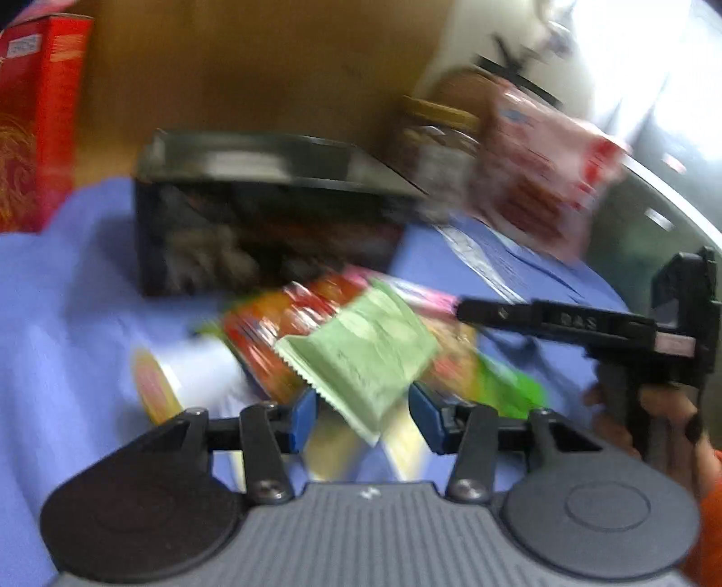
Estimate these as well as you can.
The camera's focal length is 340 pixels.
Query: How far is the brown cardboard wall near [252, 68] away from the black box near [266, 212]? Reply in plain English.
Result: As the crow flies, the brown cardboard wall near [252, 68] to the black box near [266, 212] is 9.1 inches.
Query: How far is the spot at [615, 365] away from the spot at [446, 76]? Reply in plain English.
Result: As the crow flies, the spot at [615, 365] to the spot at [446, 76] is 15.7 inches.
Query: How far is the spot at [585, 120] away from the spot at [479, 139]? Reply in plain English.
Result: As the crow flies, the spot at [585, 120] to the spot at [479, 139] is 12.5 inches.
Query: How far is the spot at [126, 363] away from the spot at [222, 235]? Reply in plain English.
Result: As the crow flies, the spot at [126, 363] to the spot at [222, 235] is 3.4 inches.
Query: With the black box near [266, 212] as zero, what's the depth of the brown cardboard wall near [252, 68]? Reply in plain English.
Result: Compared with the black box near [266, 212], the brown cardboard wall near [252, 68] is farther from the lens by 3.8 inches.
